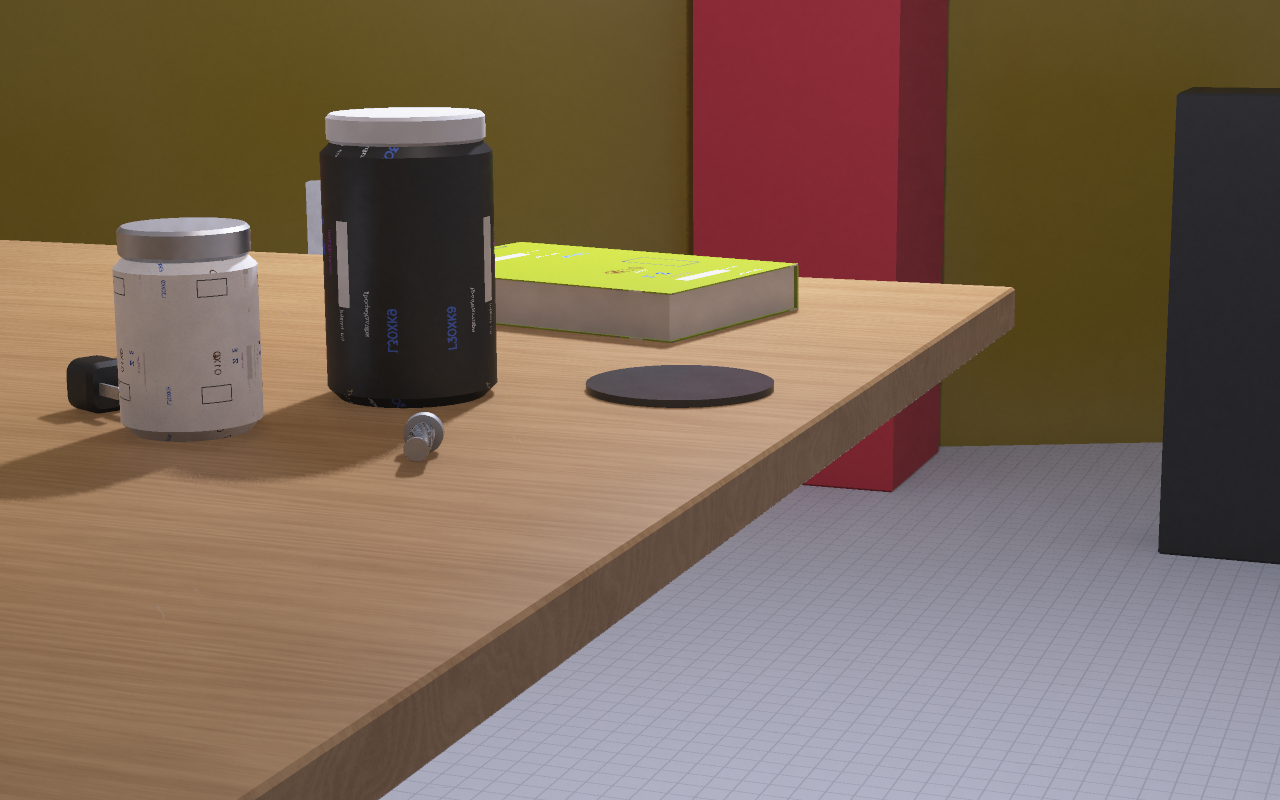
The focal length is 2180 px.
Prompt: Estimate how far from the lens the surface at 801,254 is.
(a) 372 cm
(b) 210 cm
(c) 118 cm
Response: (a)

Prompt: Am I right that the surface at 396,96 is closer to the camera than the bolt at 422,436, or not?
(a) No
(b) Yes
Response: (a)

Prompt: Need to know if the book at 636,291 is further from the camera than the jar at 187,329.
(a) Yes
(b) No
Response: (a)

